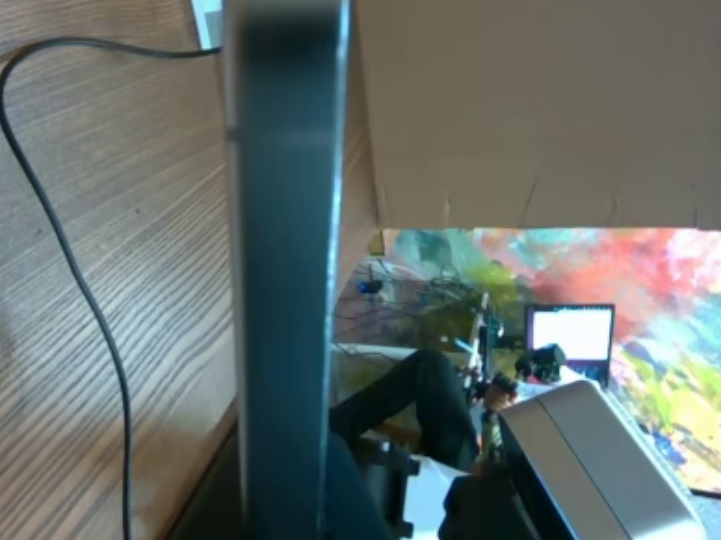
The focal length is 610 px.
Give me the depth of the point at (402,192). 92.4 cm.
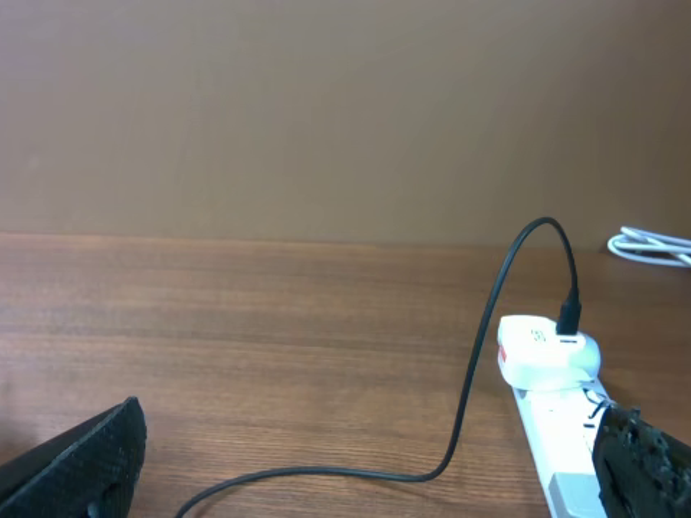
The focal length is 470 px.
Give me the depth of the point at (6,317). 48.1 cm.
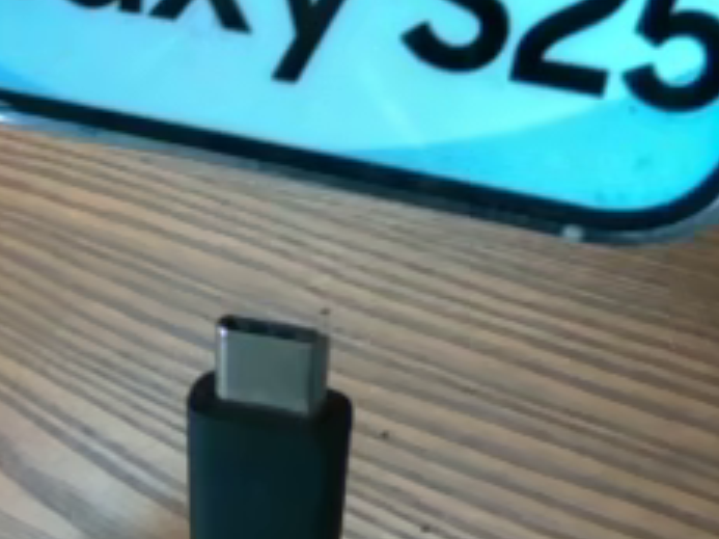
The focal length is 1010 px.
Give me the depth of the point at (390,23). 6.3 cm.
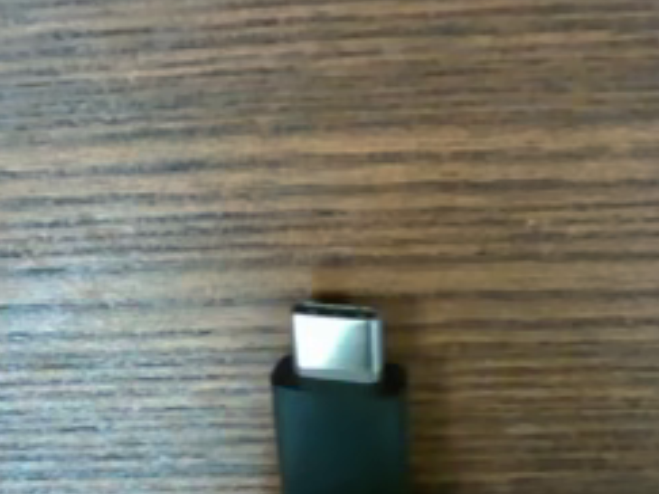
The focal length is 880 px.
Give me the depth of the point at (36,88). 7.3 cm.
